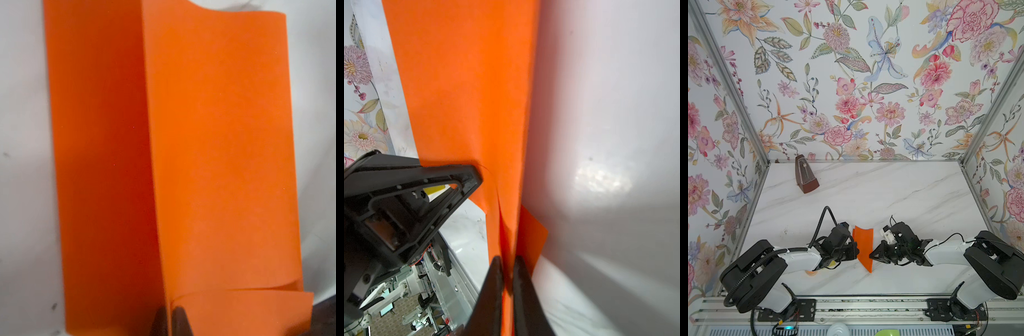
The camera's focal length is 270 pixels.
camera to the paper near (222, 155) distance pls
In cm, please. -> 10.7
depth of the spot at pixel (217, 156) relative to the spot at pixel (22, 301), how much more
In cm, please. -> 3.4
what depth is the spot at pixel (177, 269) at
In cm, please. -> 9.8
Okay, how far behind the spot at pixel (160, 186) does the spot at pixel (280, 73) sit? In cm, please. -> 2.5
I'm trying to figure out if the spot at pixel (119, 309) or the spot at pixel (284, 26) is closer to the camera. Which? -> spot at pixel (119, 309)
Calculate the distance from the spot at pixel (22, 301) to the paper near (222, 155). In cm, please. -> 8.0
